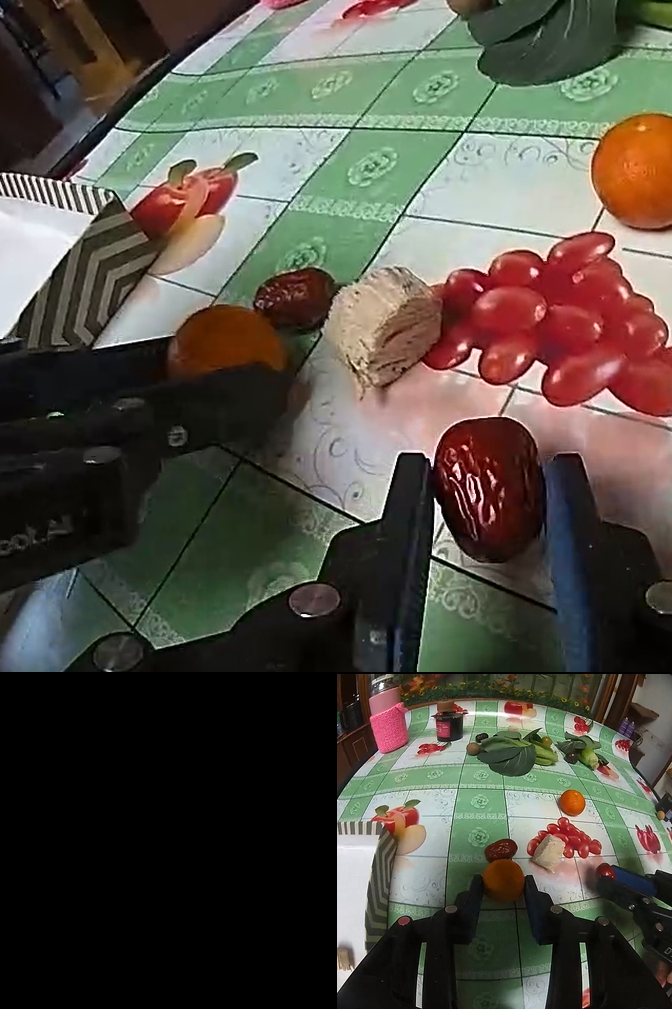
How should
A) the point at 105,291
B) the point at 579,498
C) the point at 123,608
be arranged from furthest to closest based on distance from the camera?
the point at 105,291 → the point at 123,608 → the point at 579,498

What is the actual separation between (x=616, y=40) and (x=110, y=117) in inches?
14.15

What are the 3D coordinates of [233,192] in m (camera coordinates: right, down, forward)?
(-0.047, -0.064, 0.287)

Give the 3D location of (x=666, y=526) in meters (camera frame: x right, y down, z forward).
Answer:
(0.066, 0.040, 0.117)

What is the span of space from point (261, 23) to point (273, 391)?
368mm

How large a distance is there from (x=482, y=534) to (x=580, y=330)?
6.9cm

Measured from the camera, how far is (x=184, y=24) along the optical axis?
1.538 meters

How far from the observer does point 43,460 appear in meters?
0.112

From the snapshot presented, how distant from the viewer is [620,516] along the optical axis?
123 millimetres

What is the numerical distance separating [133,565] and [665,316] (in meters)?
0.165

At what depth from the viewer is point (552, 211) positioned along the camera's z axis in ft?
0.610

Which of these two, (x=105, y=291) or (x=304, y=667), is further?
(x=105, y=291)

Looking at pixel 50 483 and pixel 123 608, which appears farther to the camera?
pixel 123 608

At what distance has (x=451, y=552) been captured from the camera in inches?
5.43

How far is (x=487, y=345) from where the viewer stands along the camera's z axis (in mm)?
167

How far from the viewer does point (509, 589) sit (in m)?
0.127

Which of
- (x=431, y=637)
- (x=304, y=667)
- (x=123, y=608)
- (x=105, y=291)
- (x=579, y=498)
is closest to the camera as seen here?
(x=304, y=667)

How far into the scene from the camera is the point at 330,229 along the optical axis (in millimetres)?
234

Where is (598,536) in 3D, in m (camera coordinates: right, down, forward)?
(0.038, 0.031, 0.088)

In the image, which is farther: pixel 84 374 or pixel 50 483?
pixel 84 374

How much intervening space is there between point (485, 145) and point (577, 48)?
0.185 ft

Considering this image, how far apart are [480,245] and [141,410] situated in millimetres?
111

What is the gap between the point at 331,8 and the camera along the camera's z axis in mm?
397
